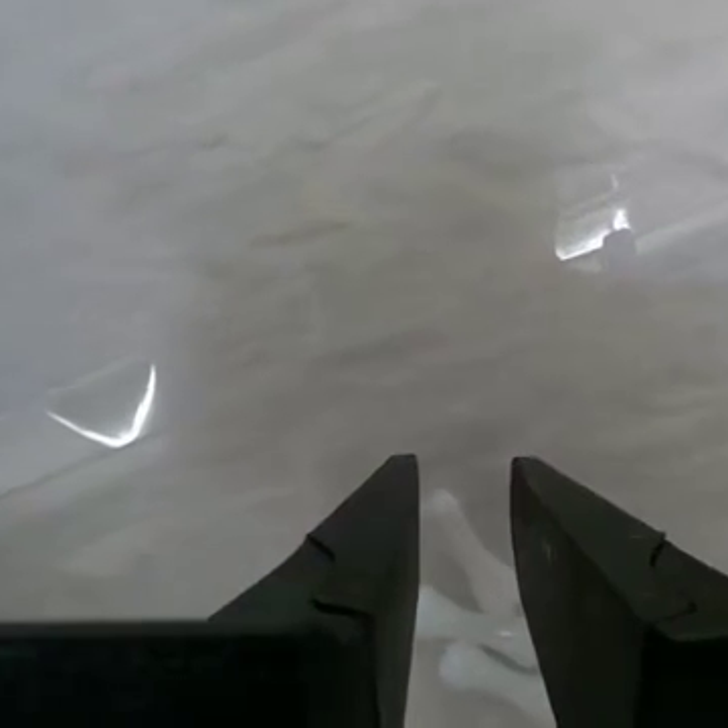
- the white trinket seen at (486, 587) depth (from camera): 12cm
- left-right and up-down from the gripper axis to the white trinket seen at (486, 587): right 0cm, down 2cm
